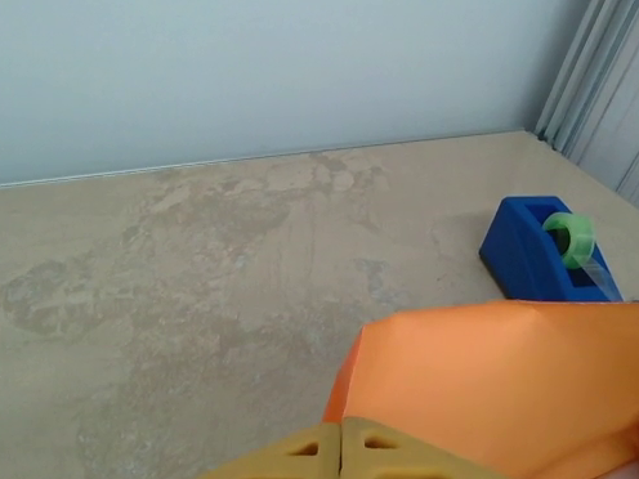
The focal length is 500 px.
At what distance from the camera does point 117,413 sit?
11.84 inches

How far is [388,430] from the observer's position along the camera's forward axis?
84mm

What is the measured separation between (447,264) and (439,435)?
1.135 ft

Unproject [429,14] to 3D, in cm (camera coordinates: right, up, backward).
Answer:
(13.5, 27.4, -61.7)

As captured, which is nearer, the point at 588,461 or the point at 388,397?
the point at 388,397

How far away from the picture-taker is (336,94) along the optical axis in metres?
0.632

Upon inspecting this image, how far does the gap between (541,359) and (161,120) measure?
0.511 metres

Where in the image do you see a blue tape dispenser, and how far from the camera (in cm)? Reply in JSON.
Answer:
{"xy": [546, 250], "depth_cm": 38.3}

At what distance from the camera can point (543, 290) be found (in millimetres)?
386

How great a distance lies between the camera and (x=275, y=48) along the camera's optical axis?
56.1cm

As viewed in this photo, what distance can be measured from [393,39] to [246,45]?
187 millimetres

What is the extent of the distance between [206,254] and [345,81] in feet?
1.034

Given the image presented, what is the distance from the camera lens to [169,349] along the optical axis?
0.343 m

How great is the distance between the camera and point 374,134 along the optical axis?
699 millimetres

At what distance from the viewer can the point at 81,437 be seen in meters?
0.286

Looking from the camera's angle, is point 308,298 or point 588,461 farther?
point 308,298

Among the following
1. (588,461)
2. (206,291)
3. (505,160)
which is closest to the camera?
(588,461)

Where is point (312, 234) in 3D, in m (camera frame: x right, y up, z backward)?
(-0.006, 0.004, -0.465)
